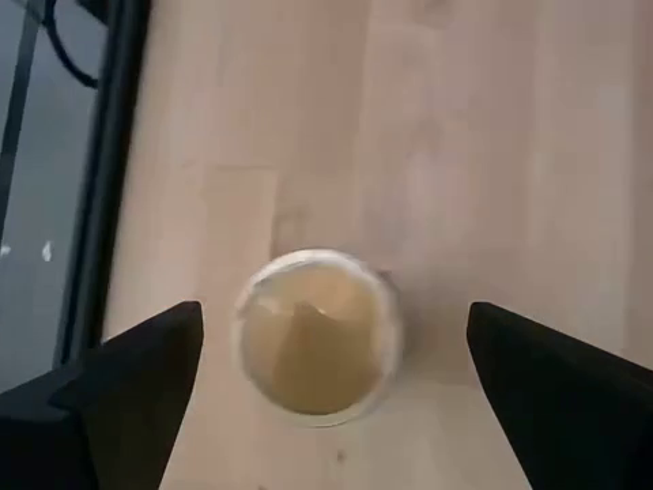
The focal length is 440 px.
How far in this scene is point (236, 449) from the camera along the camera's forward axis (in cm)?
25.5

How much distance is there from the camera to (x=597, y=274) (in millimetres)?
226

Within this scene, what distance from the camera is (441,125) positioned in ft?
0.831

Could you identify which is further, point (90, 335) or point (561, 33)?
point (90, 335)

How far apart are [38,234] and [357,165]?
1590 mm

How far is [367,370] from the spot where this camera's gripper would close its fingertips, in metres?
0.034

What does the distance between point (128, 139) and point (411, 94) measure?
192mm

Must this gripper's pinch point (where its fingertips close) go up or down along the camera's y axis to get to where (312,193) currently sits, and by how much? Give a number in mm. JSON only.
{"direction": "up", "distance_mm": 51}

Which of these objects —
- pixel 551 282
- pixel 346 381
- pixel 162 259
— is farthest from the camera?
pixel 162 259

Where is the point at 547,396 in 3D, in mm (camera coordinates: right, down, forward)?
(40, 27, 82)

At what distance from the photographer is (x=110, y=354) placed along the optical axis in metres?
0.073

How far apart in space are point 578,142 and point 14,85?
6.584ft

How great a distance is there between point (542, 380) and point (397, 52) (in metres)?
0.229

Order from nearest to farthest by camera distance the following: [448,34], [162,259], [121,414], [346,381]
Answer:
[121,414] < [346,381] < [448,34] < [162,259]

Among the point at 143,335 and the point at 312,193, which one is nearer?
the point at 143,335

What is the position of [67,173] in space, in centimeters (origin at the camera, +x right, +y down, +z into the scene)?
(-90.9, -25.1, 148.1)

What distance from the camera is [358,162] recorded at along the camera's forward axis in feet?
0.858

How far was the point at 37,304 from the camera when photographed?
4.762 ft

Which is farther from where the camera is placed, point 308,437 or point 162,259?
point 162,259

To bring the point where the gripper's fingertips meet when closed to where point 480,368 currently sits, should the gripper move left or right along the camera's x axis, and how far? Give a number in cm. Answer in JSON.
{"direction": "right", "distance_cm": 3.2}

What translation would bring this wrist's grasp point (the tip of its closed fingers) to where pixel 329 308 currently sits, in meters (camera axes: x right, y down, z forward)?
(-0.002, 0.000, 0.032)

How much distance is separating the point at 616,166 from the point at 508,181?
0.167 ft

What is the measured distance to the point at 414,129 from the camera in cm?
25.7

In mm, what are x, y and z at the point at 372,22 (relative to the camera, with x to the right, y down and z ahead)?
(27, -136, 271)

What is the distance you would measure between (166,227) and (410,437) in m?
0.195

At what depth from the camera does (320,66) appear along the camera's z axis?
0.275m

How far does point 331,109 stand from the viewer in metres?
0.270
